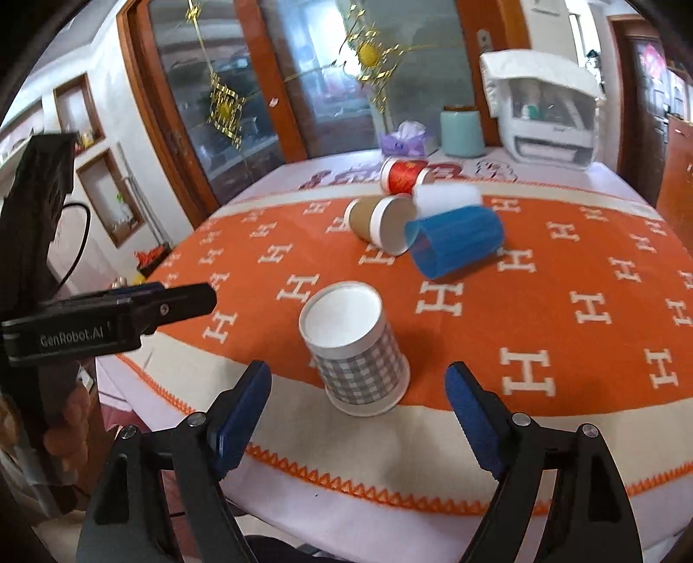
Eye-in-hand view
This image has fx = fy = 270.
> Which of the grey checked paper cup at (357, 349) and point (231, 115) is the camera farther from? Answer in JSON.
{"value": "point (231, 115)"}
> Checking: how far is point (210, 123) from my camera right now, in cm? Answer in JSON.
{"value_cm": 87.8}
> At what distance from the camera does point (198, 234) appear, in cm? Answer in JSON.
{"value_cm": 60.0}
